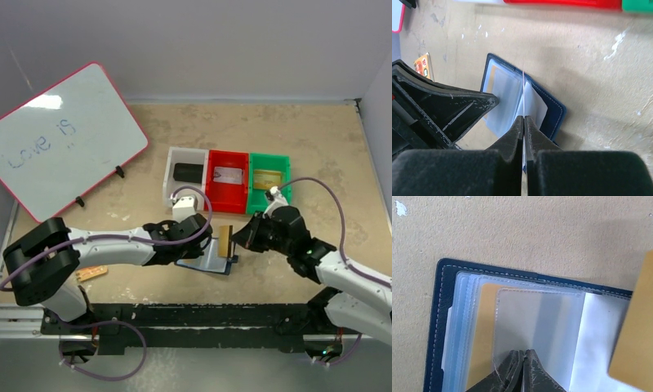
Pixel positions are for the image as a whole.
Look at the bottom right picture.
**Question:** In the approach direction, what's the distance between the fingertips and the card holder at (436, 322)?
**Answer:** 12 mm

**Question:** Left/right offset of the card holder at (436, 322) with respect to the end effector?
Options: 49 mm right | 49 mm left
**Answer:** 49 mm left

